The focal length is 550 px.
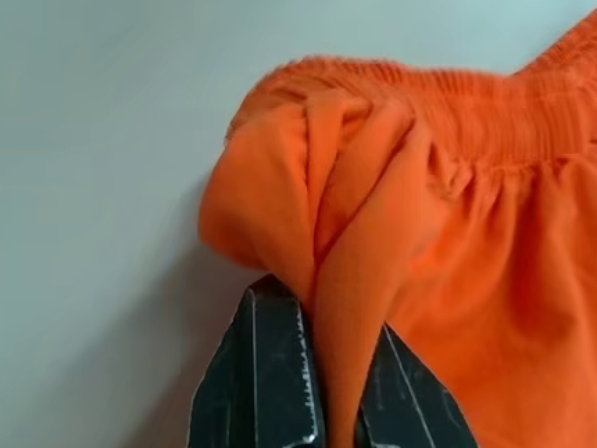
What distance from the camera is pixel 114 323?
0.116 metres

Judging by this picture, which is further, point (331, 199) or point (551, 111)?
point (551, 111)

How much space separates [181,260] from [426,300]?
0.184 ft

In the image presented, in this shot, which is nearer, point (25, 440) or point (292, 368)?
point (292, 368)

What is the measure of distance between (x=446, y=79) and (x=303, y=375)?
102 mm

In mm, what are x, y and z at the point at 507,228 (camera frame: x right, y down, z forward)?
(46, 1, 124)

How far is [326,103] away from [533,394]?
0.224 feet

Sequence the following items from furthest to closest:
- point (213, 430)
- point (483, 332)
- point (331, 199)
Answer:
point (483, 332)
point (331, 199)
point (213, 430)

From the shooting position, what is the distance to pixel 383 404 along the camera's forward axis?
6.3cm

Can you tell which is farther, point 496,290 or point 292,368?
point 496,290

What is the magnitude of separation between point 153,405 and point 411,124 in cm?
7.8

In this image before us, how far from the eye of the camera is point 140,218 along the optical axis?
0.126 metres

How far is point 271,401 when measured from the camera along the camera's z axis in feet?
0.196

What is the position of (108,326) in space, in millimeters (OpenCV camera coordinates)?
(-41, 22, 115)

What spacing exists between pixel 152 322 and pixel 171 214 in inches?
1.04

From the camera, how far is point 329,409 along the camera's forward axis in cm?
6.5

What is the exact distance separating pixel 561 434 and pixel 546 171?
6.2 centimetres

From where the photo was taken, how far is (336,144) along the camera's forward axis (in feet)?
0.294

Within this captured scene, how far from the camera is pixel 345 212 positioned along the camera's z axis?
0.082m

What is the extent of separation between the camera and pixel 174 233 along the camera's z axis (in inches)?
5.06

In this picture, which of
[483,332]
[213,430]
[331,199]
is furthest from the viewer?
[483,332]

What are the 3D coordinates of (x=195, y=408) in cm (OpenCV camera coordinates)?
(-1.2, 2.2, 6.2)

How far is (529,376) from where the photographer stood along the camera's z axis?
109 millimetres
